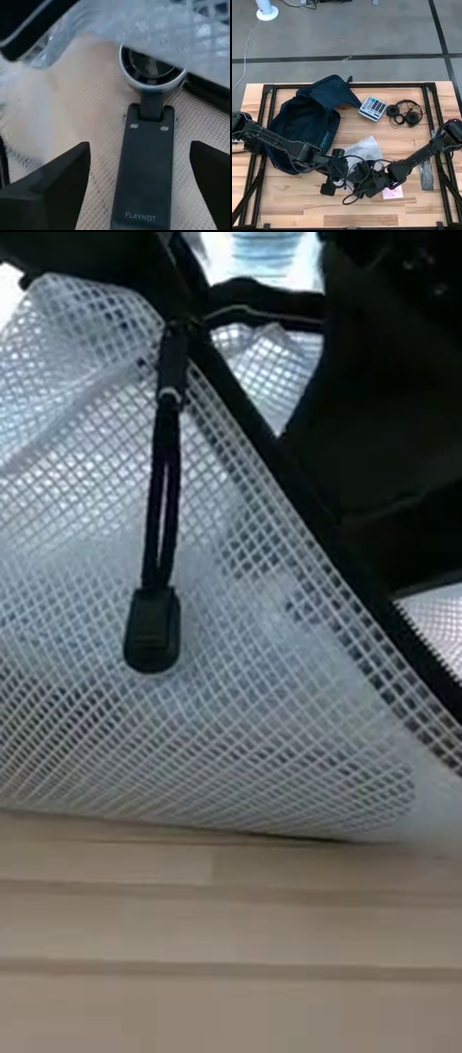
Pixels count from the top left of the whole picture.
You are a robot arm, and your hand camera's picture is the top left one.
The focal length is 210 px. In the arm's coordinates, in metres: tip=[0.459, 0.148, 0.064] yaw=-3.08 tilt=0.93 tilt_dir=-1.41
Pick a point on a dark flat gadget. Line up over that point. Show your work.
Dark flat gadget: pixel (144, 172)
Spot straight below the gripper: (147, 178)
Offset right in the picture ≈ -0.003 m
Offset up in the picture ≈ 0.004 m
Picture right, in the arm's axes = (cos(yaw), sin(yaw)) = (cos(-3.08), sin(-3.08)) = (-0.998, -0.062)
Picture up, in the arm's axes = (-sin(yaw), cos(yaw)) = (0.062, -0.998)
Move = offset right × picture right + offset up × picture up = -0.003 × (-0.998, -0.062) + 0.004 × (0.062, -0.998) = (0.003, -0.004) m
Target = tip + move = (0.459, 0.148) + (0.003, -0.004) = (0.462, 0.144) m
Distance to move = √(0.003² + (-0.004)²) = 0.005 m
Lined up before the move (within 0.02 m)? 0.005 < 0.02, so yes
